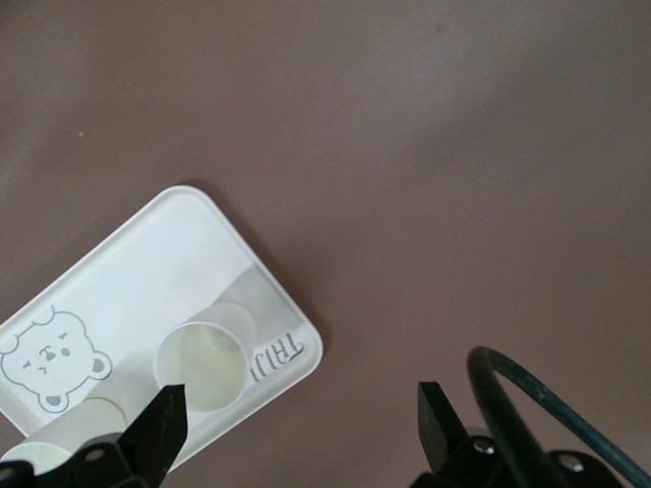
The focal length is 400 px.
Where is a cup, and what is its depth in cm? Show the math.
Position in the image: (190, 361)
Endpoints: (192, 409), (215, 303)
Span in pixels = √((215 - 192)² + (409 - 303)²) = 108 px
Actual span ≈ 9.4 cm
Depth = focal length × actual span / span in pixels = 400 × 9.4 / 108 = 34.8 cm
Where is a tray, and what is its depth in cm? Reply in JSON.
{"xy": [177, 256], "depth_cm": 37.4}
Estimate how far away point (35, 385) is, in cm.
40.2
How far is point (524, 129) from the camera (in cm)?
34.9
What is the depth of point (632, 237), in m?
0.364
